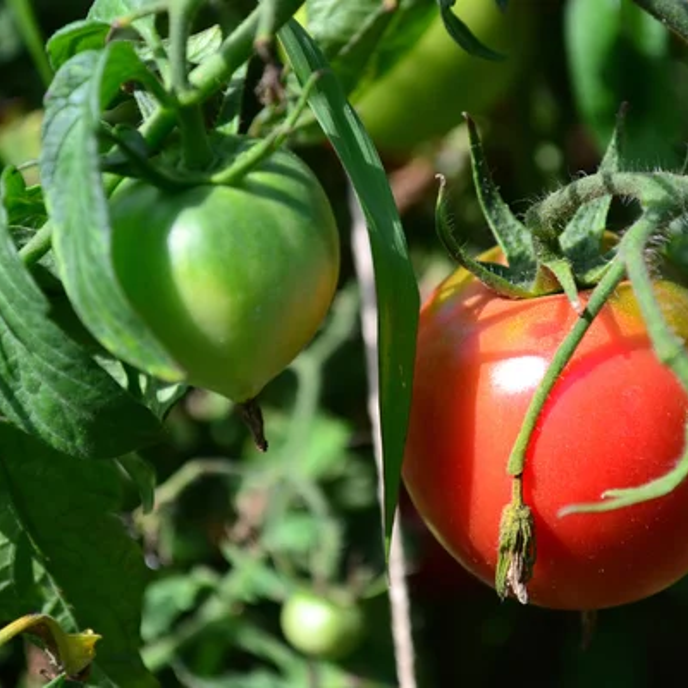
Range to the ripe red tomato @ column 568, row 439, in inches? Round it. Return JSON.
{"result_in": 18}
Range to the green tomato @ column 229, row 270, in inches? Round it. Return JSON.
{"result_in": 16}
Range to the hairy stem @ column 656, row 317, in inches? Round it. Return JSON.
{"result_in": 16}
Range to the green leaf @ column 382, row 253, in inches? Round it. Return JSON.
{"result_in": 17}
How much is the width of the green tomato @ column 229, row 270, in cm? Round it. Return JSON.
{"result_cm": 4}
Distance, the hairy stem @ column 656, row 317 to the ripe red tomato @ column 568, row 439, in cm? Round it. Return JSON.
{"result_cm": 5}
